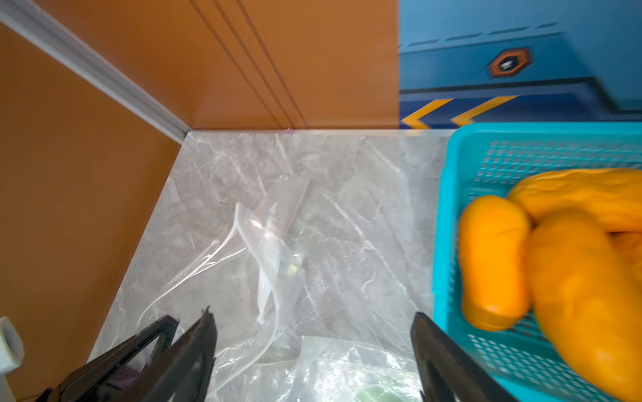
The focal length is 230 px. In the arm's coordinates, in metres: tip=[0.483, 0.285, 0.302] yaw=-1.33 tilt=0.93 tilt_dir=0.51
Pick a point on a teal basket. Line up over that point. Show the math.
Teal basket: pixel (496, 154)
Spot straight below the gripper: (378, 309)
Offset right in the image: about 0.176 m
Offset up in the image: about 0.176 m
Image right, in the arm's axes = (cos(yaw), sin(yaw)) = (cos(-1.33), sin(-1.33)) = (0.238, -0.971)
Image up, in the arm's axes = (-sin(yaw), cos(yaw)) = (0.971, 0.238)
Move = offset right * image right + offset up * image up = 0.176 * (0.238, -0.971) + 0.176 * (0.971, 0.238) = (0.213, -0.129) m
New position = tip + move = (0.483, 0.285) + (0.213, -0.129) = (0.696, 0.156) m
Distance to move = sqrt(0.213^2 + (-0.129)^2) = 0.249 m
Lined up before the move (within 0.02 m)? 0.249 >= 0.02, so no
